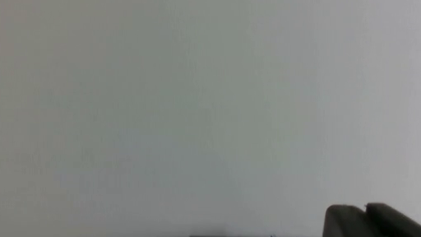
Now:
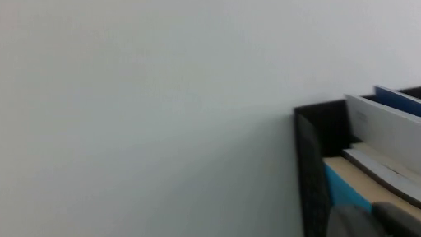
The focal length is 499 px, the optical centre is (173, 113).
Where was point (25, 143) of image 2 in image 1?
out of view
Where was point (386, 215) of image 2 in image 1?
on the gripper
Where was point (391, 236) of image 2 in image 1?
on the gripper
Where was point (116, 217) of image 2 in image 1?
out of view
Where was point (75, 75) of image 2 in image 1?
out of view
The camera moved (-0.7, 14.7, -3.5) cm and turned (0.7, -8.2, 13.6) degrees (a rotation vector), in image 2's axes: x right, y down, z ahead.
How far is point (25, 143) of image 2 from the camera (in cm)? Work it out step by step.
In image 1: out of view, so can't triangulate
Depth by eye ≈ 55.9 cm
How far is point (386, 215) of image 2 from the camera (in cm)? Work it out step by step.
In image 1: it moves with the camera, so can't triangulate
Depth by eye ≈ 10.6 cm
